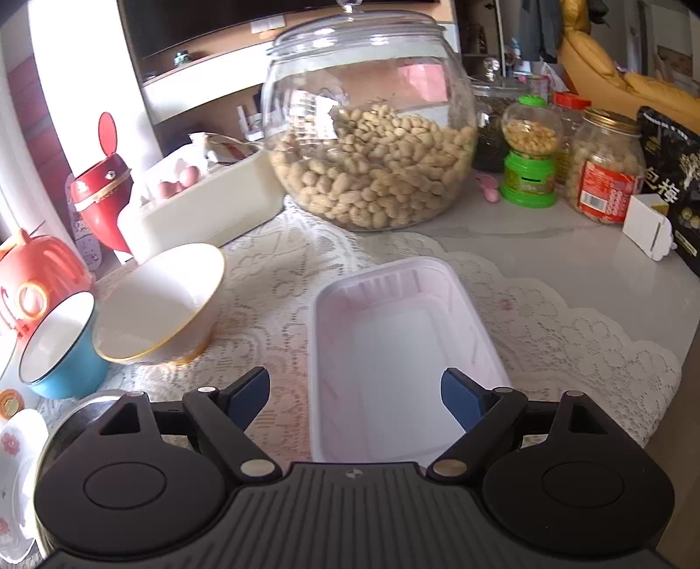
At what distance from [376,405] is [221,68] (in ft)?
4.99

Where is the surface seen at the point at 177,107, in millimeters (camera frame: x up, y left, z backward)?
(833, 787, -1120)

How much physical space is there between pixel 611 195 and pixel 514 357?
0.913 ft

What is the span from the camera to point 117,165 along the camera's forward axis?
2.909ft

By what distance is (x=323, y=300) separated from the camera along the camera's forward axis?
264mm

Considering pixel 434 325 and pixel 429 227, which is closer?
pixel 434 325

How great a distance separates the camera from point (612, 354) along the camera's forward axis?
0.678 ft

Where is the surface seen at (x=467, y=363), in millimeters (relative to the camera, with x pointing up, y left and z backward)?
(-50, -83, -226)

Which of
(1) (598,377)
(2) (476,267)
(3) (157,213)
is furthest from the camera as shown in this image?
(3) (157,213)

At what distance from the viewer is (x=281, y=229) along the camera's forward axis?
42.4 cm

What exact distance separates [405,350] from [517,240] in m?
0.20

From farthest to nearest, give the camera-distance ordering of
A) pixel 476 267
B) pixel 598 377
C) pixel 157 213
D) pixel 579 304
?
pixel 157 213
pixel 476 267
pixel 579 304
pixel 598 377

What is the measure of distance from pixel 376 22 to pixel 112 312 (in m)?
0.40

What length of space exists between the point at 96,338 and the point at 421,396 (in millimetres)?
288

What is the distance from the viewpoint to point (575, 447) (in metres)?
0.05

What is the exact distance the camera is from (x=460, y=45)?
1533mm

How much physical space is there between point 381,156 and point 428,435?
262mm

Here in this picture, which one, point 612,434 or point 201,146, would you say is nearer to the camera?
point 612,434

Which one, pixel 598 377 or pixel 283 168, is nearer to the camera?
pixel 598 377

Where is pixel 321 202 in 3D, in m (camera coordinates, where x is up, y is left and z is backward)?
(0.101, 0.036, -0.350)

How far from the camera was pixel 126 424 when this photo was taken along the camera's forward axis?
0.07 meters

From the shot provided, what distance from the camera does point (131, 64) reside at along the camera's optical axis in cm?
86.9

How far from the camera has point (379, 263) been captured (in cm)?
31.8
